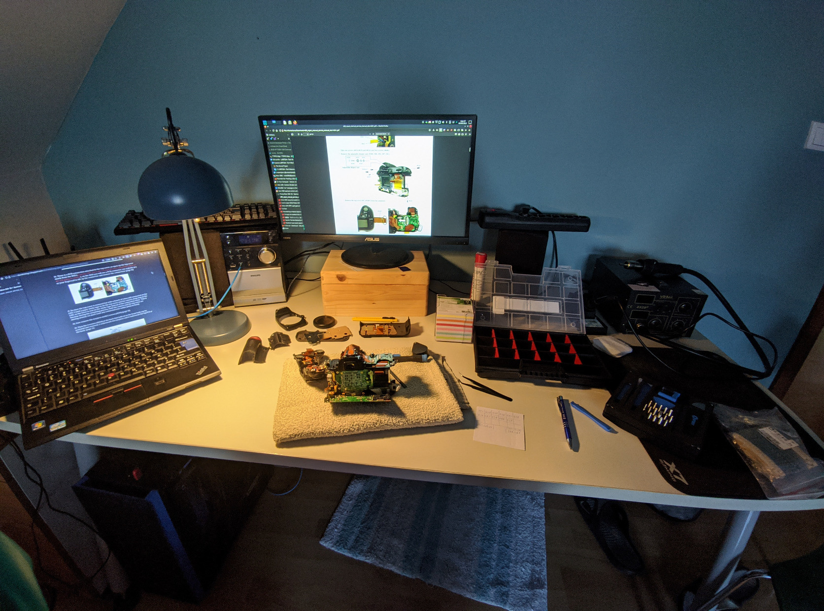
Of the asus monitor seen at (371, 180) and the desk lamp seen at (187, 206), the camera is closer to the desk lamp.
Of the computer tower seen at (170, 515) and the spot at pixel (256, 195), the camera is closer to the computer tower seen at (170, 515).
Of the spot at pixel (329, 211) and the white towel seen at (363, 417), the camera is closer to the white towel seen at (363, 417).
